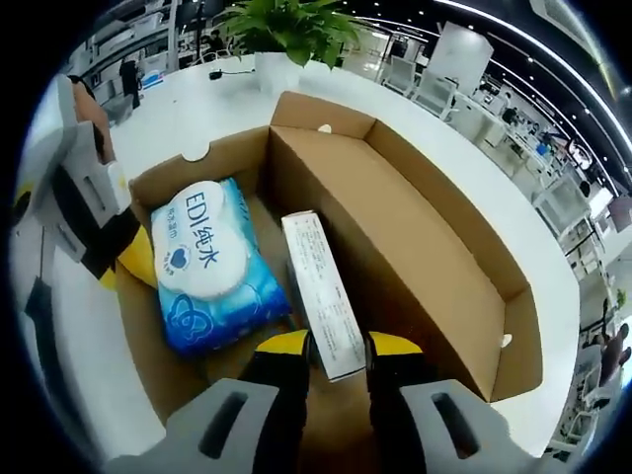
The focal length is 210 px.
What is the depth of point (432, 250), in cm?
15.1
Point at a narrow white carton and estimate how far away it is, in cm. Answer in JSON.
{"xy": [332, 321], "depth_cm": 11.8}
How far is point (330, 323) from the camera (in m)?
0.12
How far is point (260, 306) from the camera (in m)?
0.13
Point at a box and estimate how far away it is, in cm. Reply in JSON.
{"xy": [431, 276], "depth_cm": 12.5}
